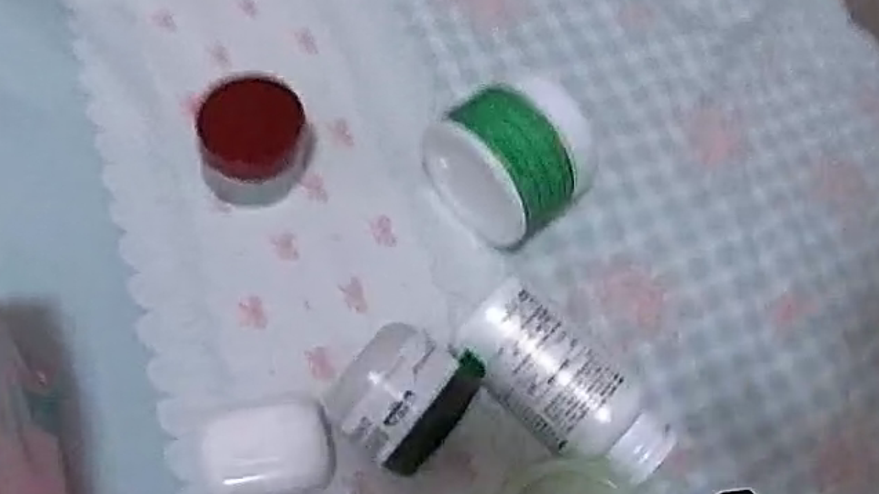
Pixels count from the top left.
### In the camera image, which one lacks the other on its right side: the red-lidded jar located at (253, 126) or the green-labelled jar located at (505, 151)?
The green-labelled jar

### Looking from the camera, should the label 'the red-lidded jar located at (253, 126) is on the left of the green-labelled jar located at (505, 151)' be rejected?
No

